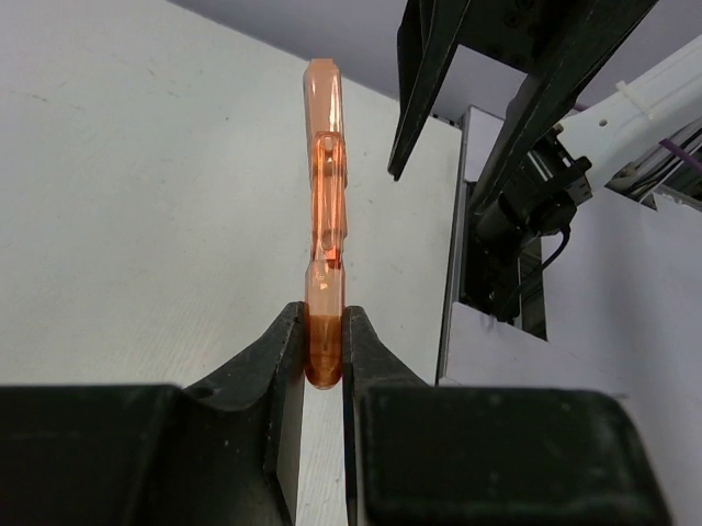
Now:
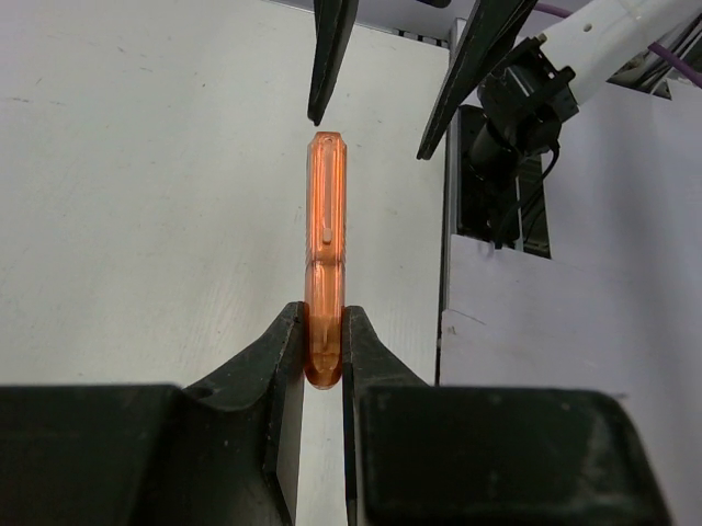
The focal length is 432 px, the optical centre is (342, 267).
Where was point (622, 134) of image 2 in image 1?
[615, 233]
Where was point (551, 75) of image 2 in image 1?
[567, 162]
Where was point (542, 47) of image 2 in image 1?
[559, 136]
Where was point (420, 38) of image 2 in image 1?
[435, 116]
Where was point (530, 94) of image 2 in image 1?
[548, 179]
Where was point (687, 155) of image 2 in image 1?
[672, 262]
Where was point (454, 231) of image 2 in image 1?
[456, 299]
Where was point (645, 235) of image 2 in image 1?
[636, 332]
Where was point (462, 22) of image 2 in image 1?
[475, 109]
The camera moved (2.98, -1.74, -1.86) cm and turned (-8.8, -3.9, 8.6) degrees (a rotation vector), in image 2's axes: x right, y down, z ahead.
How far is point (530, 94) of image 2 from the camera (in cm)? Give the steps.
In image 1: (548, 179)
Lens distortion: small
Without the rotation = (548, 179) rotated by (8.8, 3.9, -8.6) degrees = (575, 67)
Shift in x = 575 - 530 = 45 px
Pixels from centre = 575 - 342 = 233 px
Depth = (focal length * move right - pixels from centre * move ahead) / shift = (432 * 2.98 - 233 * (-1.86)) / 45 = (1287.36 - (-433.38)) / 45 = 1720.74 / 45 = 38.2 cm
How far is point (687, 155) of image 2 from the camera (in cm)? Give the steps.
In image 1: (672, 262)
Lens distortion: small
Without the rotation = (672, 262) rotated by (8.8, 3.9, -8.6) degrees = (720, 137)
Shift in x = 720 - 687 = 33 px
Pixels from centre = 720 - 342 = 378 px
Depth = (focal length * move right - pixels from centre * move ahead) / shift = (432 * 2.98 - 378 * (-1.86)) / 33 = (1287.36 - (-703.08)) / 33 = 1990.44 / 33 = 60.3 cm
